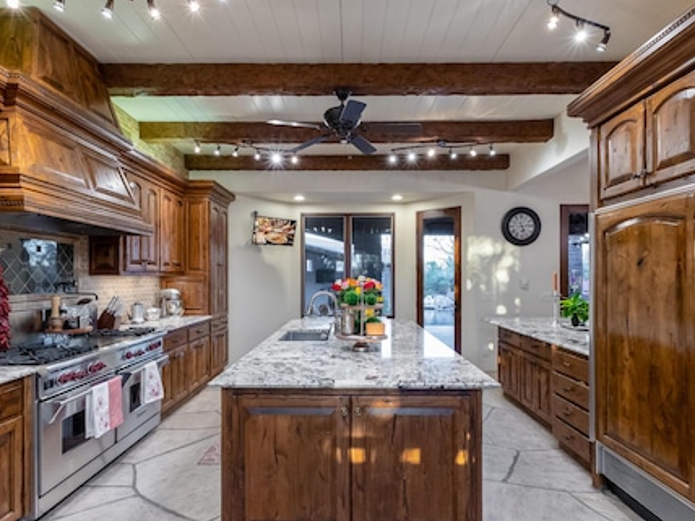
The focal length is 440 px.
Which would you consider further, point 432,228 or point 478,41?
point 432,228

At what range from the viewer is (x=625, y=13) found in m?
2.90

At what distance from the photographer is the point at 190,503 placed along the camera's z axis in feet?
8.51

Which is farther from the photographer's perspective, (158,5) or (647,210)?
(158,5)

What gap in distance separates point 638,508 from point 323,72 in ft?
11.8

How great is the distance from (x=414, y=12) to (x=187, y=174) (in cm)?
424

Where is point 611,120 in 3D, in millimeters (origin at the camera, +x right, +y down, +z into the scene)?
(1588, -828, 2726)

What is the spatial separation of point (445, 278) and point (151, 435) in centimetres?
460

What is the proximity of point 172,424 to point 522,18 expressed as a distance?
429cm

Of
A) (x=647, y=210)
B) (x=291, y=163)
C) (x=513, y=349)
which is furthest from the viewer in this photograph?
(x=291, y=163)

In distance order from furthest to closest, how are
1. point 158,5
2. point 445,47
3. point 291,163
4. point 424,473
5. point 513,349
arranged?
point 291,163, point 513,349, point 445,47, point 158,5, point 424,473

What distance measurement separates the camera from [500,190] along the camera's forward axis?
6.12 metres

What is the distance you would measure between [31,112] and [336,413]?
2547mm

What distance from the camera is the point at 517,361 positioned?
14.3 ft

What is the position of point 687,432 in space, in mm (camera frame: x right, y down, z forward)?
(1573, 801, 1983)

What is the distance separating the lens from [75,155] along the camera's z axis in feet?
10.4

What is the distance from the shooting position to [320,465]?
195 cm

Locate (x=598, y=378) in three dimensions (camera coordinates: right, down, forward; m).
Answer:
(1.56, 0.75, 2.70)

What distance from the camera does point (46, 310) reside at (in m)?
3.43

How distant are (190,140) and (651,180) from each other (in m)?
4.36

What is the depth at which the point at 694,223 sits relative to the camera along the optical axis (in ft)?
6.62

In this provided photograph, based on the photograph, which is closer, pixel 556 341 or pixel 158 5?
pixel 158 5

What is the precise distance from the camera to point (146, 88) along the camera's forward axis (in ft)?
11.9
